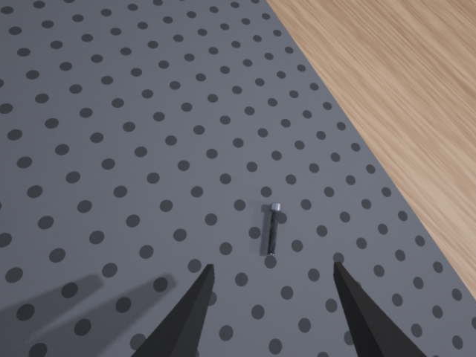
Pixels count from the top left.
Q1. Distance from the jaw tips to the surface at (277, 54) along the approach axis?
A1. 7.3 inches

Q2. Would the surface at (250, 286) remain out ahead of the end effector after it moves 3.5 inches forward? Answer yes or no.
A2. no

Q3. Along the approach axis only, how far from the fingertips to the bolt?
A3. 3.0 inches

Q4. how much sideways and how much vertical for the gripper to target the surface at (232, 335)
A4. left: 1.0 inches / down: 2.9 inches

